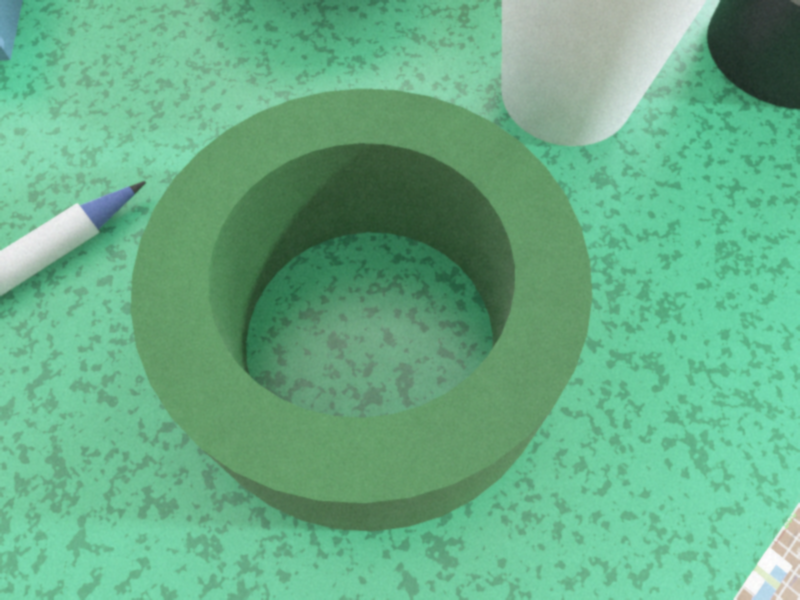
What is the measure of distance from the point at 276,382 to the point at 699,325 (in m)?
0.13

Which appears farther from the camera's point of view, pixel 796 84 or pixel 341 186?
pixel 796 84

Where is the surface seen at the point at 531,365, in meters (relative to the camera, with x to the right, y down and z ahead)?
(0.031, 0.015, 0.168)

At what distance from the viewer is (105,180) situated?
24.7cm

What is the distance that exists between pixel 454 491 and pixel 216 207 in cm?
9.3

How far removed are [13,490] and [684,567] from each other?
0.19 m

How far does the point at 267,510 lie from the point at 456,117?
121 mm

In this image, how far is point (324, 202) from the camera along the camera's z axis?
21.7 centimetres

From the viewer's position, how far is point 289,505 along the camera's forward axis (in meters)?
0.17

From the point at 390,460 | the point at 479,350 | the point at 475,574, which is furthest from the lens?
the point at 479,350

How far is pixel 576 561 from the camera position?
0.20m

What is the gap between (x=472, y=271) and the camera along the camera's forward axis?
0.23 meters

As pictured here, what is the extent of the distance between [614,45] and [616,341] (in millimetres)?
87

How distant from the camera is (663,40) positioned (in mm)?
204

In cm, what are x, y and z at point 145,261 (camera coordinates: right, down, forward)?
(-6.3, -1.0, 18.0)

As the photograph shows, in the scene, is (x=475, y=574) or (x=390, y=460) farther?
(x=475, y=574)

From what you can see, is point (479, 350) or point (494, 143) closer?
point (494, 143)

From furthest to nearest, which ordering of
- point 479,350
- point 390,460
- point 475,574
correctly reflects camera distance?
1. point 479,350
2. point 475,574
3. point 390,460

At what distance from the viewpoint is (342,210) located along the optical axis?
0.735 feet

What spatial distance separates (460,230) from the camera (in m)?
0.21

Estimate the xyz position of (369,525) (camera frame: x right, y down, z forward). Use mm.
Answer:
(-8, 59, 187)

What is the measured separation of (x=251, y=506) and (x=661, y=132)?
18.6 cm

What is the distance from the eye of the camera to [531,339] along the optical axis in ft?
0.56
